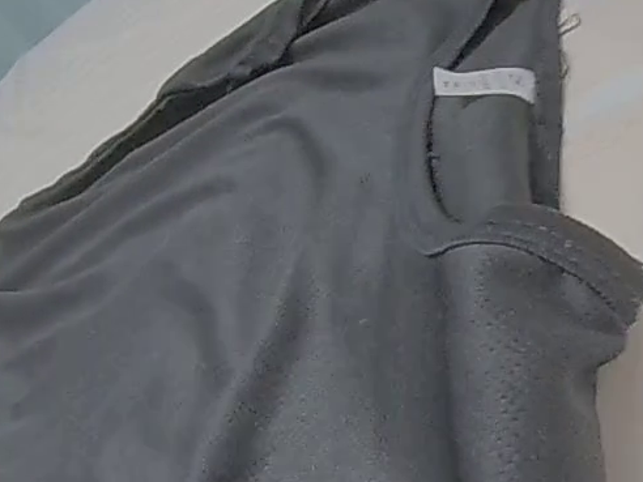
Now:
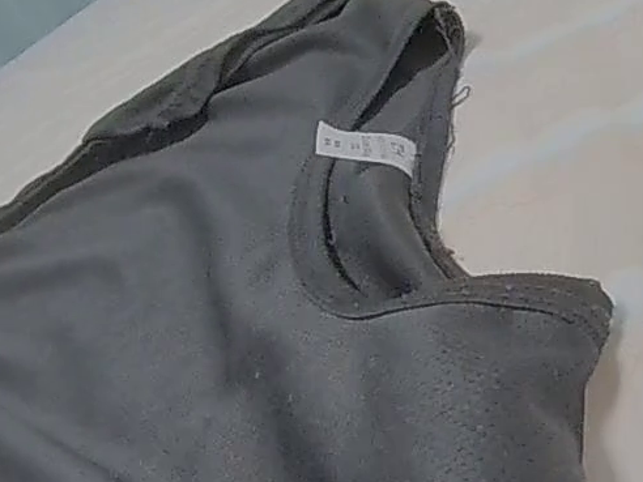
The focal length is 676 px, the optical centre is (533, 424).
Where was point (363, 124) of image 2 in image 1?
[465, 60]
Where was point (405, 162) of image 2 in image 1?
[526, 91]
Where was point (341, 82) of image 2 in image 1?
[438, 19]
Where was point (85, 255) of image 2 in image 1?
[185, 202]
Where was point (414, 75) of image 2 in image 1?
[514, 8]
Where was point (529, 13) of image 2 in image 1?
out of view
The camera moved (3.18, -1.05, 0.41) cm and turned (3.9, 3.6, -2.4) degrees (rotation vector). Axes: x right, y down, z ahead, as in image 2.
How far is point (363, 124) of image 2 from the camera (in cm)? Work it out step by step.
Same point in image 1: (465, 60)
Lens distortion: too large to triangulate
Estimated depth ≈ 24.1 cm
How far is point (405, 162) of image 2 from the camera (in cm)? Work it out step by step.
Same point in image 1: (526, 91)
Lens distortion: too large to triangulate
Estimated depth ≈ 20.2 cm
